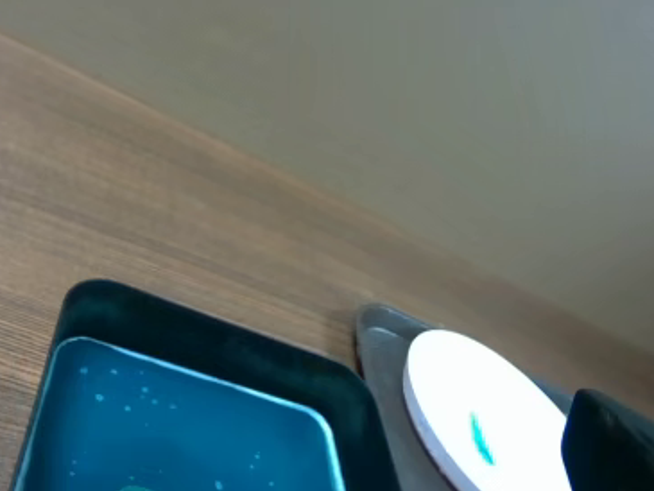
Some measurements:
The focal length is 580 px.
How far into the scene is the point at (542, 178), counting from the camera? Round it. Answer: ~0.70 meters
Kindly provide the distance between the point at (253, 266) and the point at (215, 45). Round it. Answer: ~0.23 meters
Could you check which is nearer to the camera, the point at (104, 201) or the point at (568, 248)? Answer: the point at (104, 201)
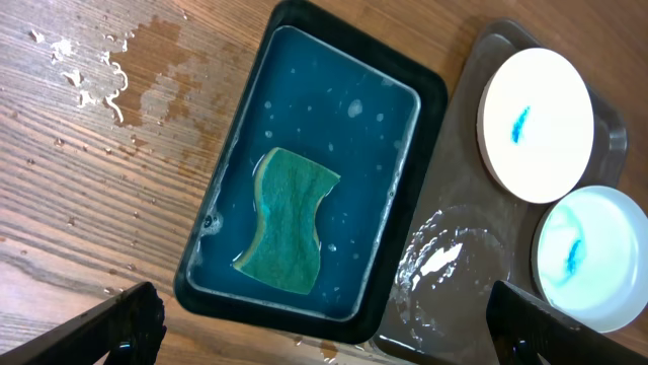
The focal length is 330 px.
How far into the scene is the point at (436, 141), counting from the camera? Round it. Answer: ~0.32 meters
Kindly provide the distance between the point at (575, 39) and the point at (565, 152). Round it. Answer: ~0.16 meters
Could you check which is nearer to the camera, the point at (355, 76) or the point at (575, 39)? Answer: the point at (355, 76)
